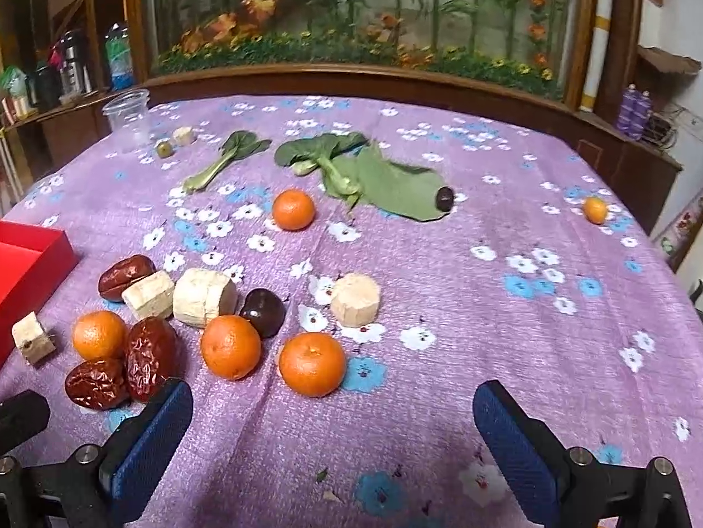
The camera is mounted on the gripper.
In pixel coordinates with the origin at the top-left and y increasing downward, which has the larger y value: the small orange fruit at (292, 208) or the dark fruit at (264, 309)? -> the dark fruit
If a banner gradually covered the image from the top down, which of the dark fruit at (264, 309) or the small orange fruit at (292, 208) would be hidden first? -> the small orange fruit
